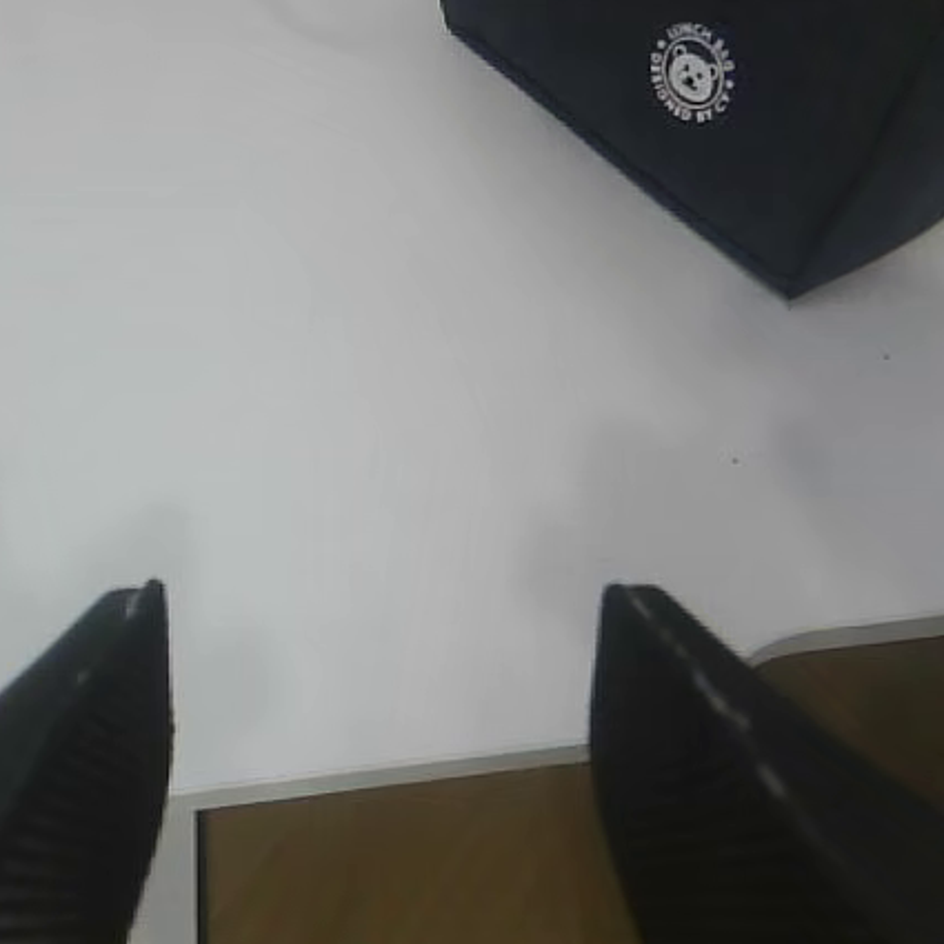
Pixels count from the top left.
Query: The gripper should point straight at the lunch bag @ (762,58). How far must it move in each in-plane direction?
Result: 0.117 m to the right, 0.043 m up
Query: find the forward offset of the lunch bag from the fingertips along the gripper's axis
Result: About 0.246 m
